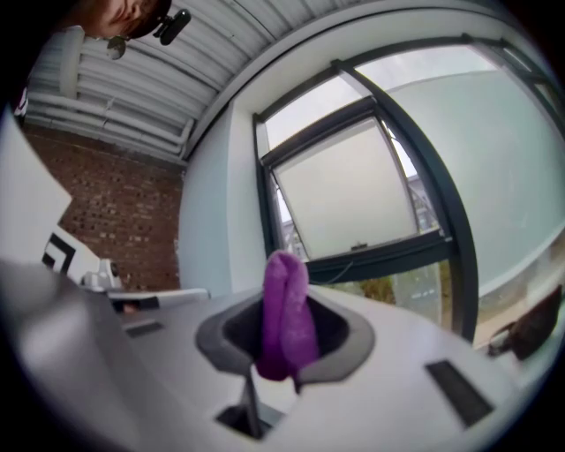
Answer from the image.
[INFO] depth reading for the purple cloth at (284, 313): 80 millimeters.
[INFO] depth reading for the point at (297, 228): 987 millimeters.
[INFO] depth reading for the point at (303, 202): 927 millimeters.
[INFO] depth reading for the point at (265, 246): 761 millimeters.
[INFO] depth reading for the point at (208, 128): 1173 millimeters.
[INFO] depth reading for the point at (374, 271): 444 millimeters.
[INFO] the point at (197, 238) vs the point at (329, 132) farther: The point at (197, 238).
